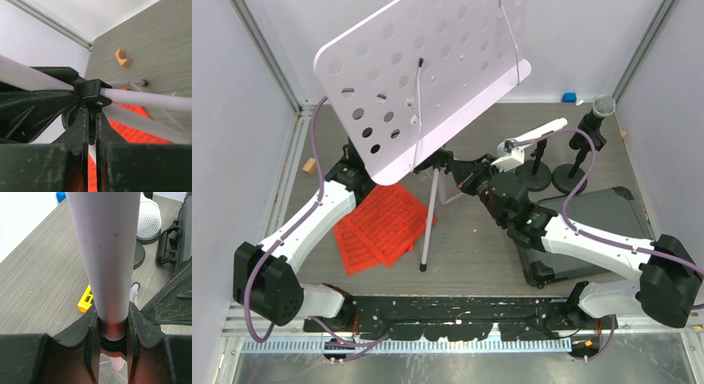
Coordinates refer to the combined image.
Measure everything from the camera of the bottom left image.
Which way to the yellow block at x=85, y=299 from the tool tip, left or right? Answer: left
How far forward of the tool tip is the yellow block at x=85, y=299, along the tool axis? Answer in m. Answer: 0.164 m
